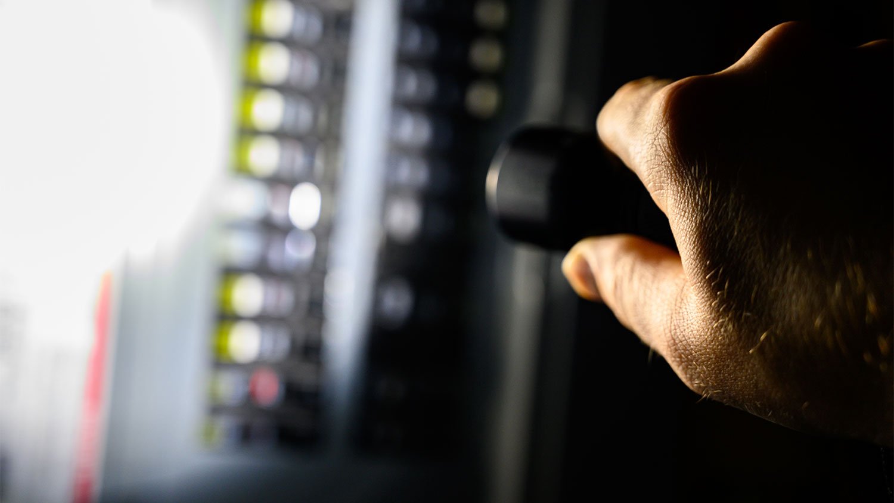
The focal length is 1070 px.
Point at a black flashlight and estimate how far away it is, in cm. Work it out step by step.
Pixel: (567, 191)
Edge pixels: (488, 170), (665, 218)
Apparent size = sqrt((665 - 488)^2 + (218 - 170)^2) = 183 px
Physical size: about 5.2 cm
Depth = focal length * physical size / apparent size = 1070 * 5.2 / 183 = 30.4 cm
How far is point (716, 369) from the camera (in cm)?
26.4
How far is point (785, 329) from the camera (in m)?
0.244
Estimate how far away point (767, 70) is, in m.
0.242
